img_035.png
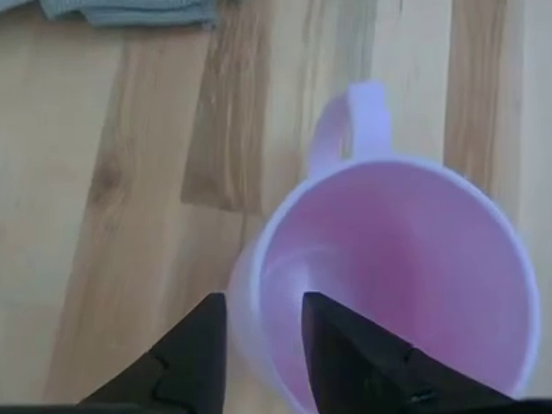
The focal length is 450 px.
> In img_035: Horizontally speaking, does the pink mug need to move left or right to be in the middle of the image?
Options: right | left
left
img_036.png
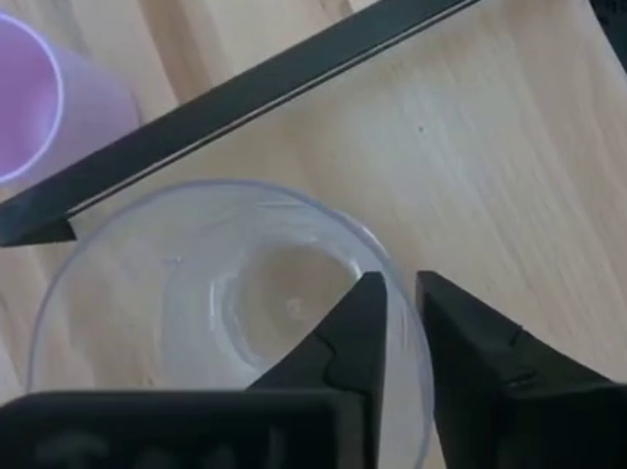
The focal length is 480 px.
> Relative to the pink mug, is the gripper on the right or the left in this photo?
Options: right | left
right
